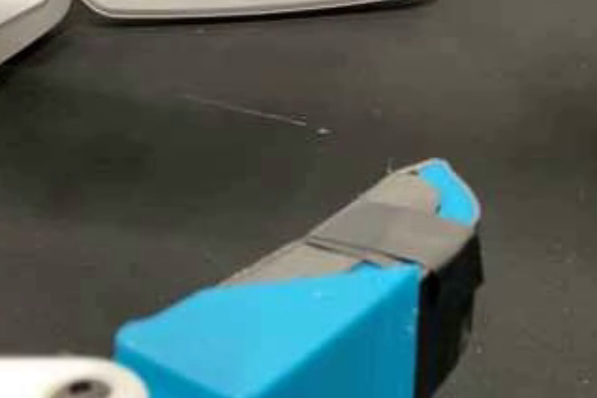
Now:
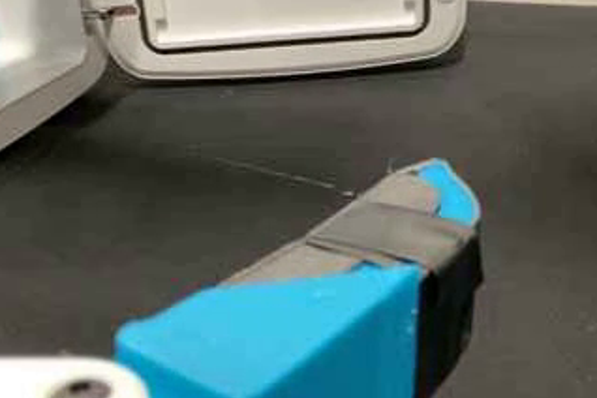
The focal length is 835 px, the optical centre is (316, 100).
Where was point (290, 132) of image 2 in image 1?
[262, 71]
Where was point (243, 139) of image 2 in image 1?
[213, 78]
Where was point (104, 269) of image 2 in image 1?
[70, 207]
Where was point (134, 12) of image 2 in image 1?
out of view
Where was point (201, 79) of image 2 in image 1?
[170, 18]
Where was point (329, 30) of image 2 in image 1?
out of view
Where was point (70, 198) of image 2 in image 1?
[34, 136]
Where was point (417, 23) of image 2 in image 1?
out of view
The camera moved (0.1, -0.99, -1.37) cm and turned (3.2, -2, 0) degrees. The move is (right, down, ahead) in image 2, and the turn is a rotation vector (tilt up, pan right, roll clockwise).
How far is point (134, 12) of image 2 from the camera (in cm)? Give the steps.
In image 1: out of view, so can't triangulate
Depth by eye ≈ 62.9 cm
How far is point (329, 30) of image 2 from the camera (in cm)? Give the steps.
In image 1: out of view, so can't triangulate
Depth by eye ≈ 62.8 cm
